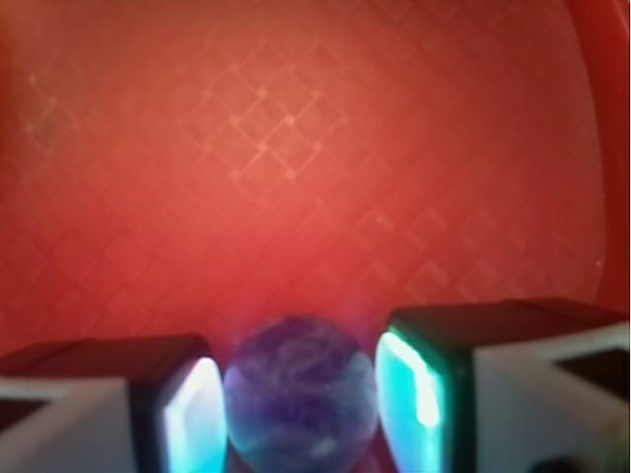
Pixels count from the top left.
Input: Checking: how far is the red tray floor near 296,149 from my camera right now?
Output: 3.0 inches
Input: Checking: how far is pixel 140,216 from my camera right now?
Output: 2.9 inches
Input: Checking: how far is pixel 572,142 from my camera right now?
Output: 3.0 inches
